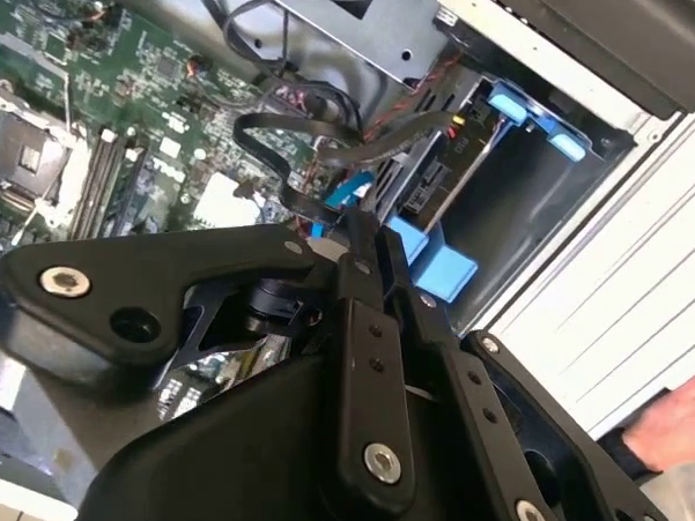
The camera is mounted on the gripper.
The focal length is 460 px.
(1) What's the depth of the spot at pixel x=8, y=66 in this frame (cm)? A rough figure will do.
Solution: 34 cm.
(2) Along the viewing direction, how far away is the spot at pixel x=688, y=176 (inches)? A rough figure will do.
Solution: 13 in.
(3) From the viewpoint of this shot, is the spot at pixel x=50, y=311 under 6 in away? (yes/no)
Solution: Yes.
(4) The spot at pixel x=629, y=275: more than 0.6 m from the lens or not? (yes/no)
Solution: No.
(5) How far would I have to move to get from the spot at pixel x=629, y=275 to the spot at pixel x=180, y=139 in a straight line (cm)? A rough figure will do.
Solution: 38 cm.
